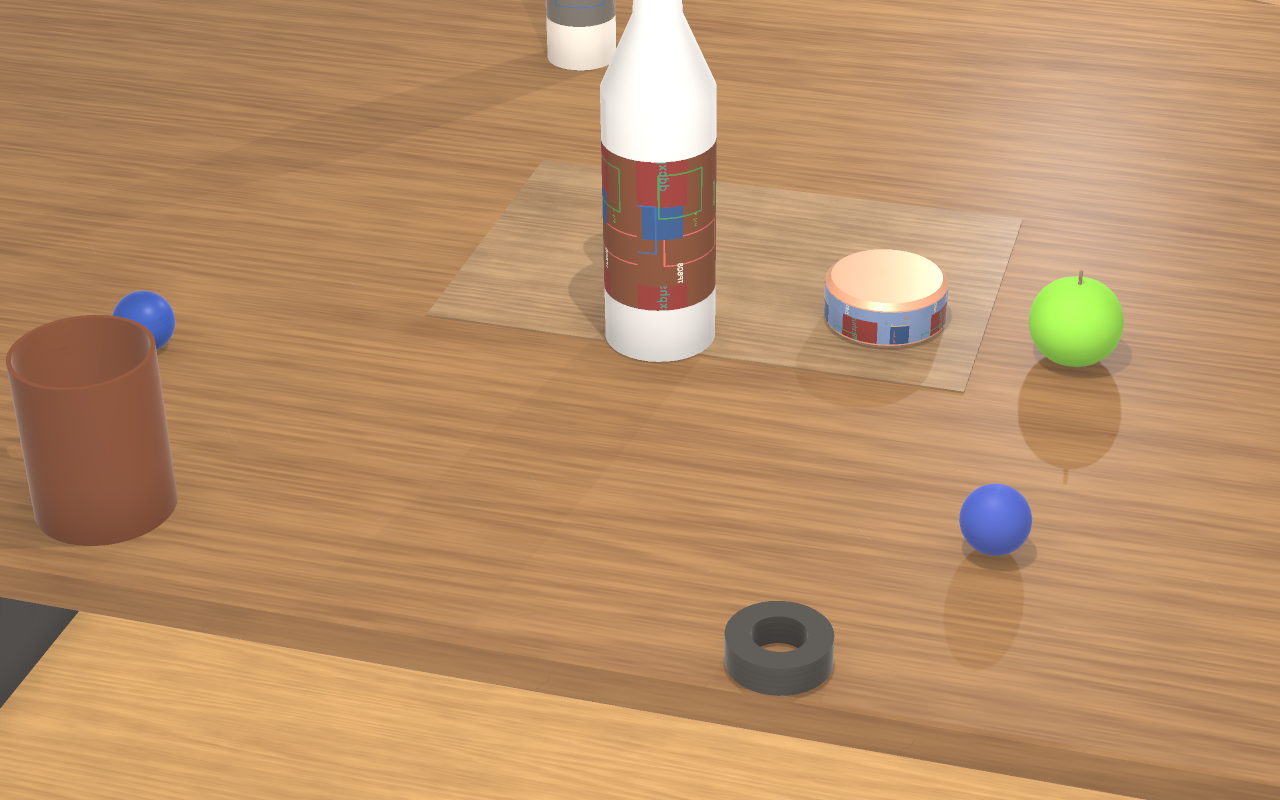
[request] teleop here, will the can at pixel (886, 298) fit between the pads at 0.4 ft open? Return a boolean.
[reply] True
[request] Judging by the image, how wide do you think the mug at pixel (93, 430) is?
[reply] 0.3 ft.
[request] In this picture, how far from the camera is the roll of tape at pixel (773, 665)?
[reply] 4.1 ft.
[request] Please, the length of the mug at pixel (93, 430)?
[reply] 0.5 ft.
